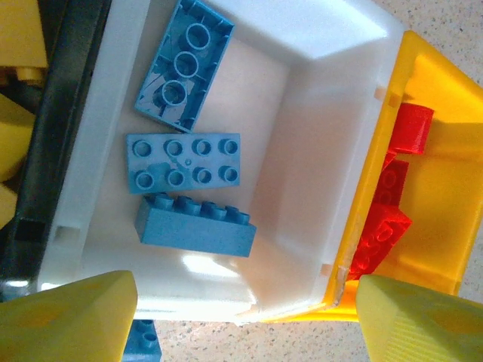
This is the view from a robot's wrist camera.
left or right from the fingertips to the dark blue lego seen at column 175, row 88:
Left
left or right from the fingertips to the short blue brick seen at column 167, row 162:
Left
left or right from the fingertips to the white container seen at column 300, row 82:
Right
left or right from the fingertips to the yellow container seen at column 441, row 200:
Right
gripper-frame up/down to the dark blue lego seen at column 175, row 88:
4.5 cm up
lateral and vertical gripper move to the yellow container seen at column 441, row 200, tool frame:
14.3 cm right; 3.6 cm down
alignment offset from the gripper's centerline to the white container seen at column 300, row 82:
3.4 cm right; 4.4 cm up
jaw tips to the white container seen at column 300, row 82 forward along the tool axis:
12.6 cm
